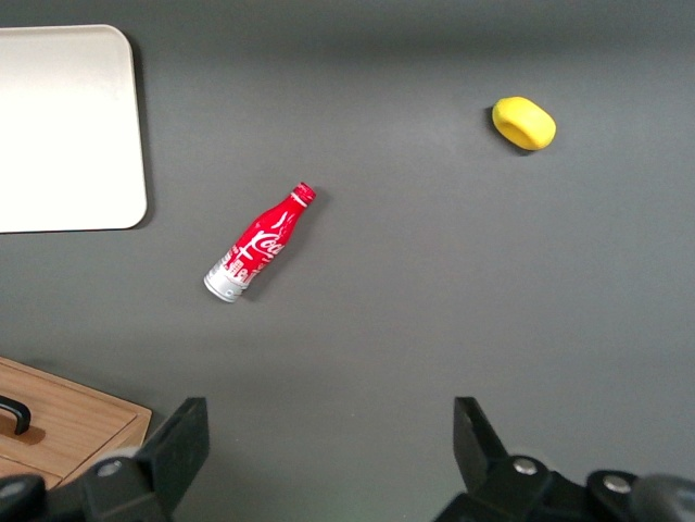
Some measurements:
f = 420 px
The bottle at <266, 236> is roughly 4.9 centimetres across.
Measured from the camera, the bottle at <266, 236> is 52.4 centimetres away.
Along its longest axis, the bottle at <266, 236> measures 18.2 centimetres.
